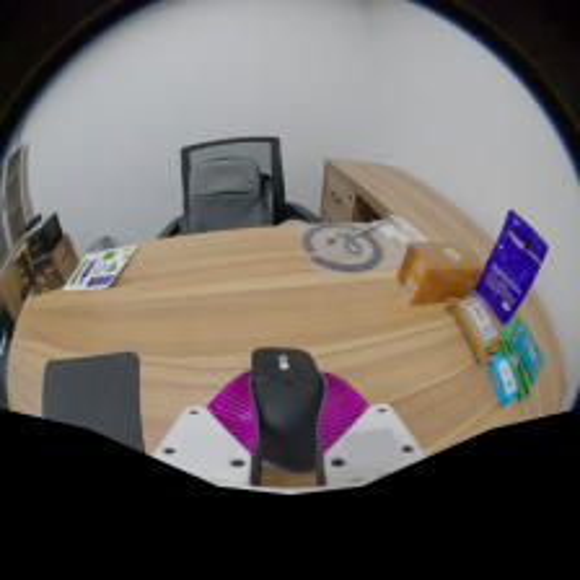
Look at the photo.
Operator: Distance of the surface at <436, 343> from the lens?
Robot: about 0.272 metres
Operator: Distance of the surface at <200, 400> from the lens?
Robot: about 0.213 metres
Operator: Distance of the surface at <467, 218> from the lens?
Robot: about 0.664 metres
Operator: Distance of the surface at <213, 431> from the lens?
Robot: about 0.080 metres
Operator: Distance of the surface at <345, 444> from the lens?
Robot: about 0.074 metres
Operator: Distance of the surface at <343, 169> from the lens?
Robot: about 0.913 metres
